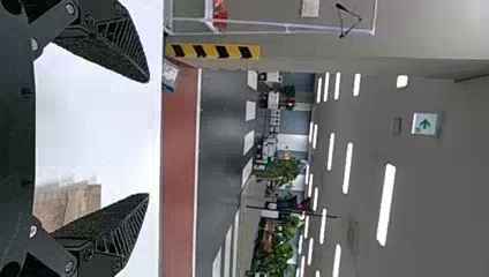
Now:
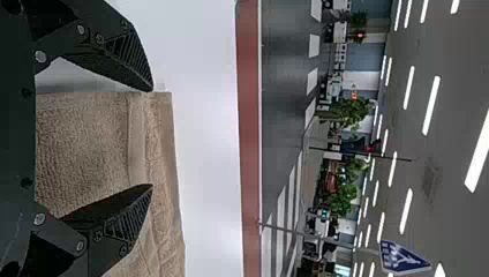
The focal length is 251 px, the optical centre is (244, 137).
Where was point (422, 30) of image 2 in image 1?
[337, 106]
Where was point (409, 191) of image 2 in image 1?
[338, 246]
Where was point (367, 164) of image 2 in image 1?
[301, 222]
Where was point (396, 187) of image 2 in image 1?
[326, 244]
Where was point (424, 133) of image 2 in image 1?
[345, 192]
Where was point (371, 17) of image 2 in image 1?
[299, 90]
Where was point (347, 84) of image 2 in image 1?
[281, 146]
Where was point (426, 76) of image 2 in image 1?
[343, 142]
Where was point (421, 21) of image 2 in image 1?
[335, 98]
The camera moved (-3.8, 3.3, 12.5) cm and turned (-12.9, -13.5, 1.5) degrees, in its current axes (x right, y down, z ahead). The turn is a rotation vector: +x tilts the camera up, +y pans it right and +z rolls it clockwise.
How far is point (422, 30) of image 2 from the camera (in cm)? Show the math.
Match in image 1: (337, 106)
Lens distortion: small
Corrected for the turn = (337, 106) rotated by (12.9, 13.5, -1.5) degrees = (419, 33)
Disparity in x = 419 - 422 = -3 px, too small to triangulate
Depth ≈ 669.8 cm
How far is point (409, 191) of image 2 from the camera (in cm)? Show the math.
Match in image 1: (338, 246)
Lens distortion: small
Corrected for the turn = (338, 246) rotated by (12.9, 13.5, -1.5) degrees = (406, 189)
Disparity in x = 406 - 409 = -3 px, too small to triangulate
Depth ≈ 612.9 cm
